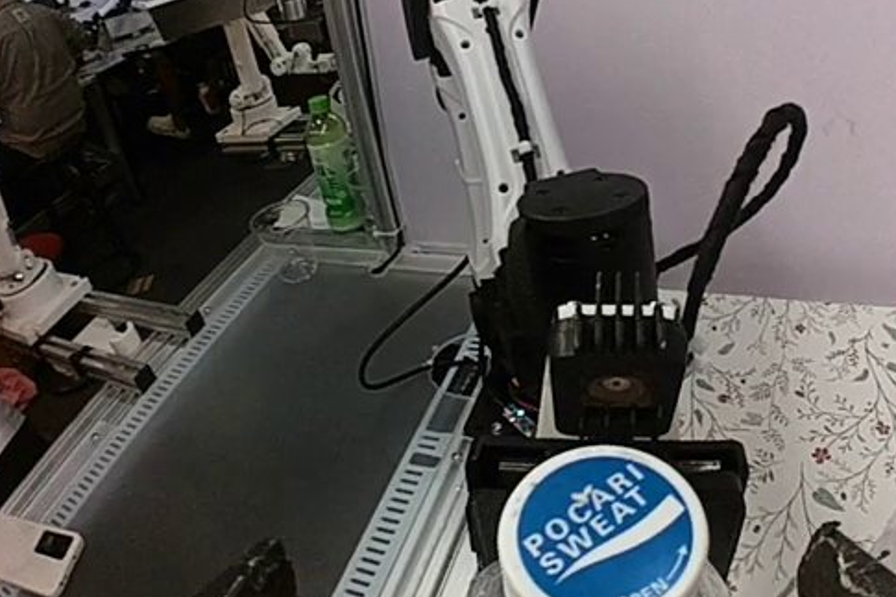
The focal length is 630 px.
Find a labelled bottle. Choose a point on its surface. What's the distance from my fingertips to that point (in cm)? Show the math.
Where the fingertips would meet: pixel (546, 573), depth ≈ 9.3 cm
Labelled bottle: pixel (327, 135), depth ≈ 85.9 cm
Forward = object depth - fingertip depth = 85.9 - 9.3 = 76.6 cm
Right of the fingertips ≈ -30.3 cm
Down from the fingertips ≈ -21.8 cm
Straight-line distance = sqrt(forward^2 + right^2 + down^2) = sqrt(76.6^2 + (-30.3)^2 + (-21.8)^2) = 85.2 cm
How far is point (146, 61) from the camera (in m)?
3.034
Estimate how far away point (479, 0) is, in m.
0.366
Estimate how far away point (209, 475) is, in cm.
55.9
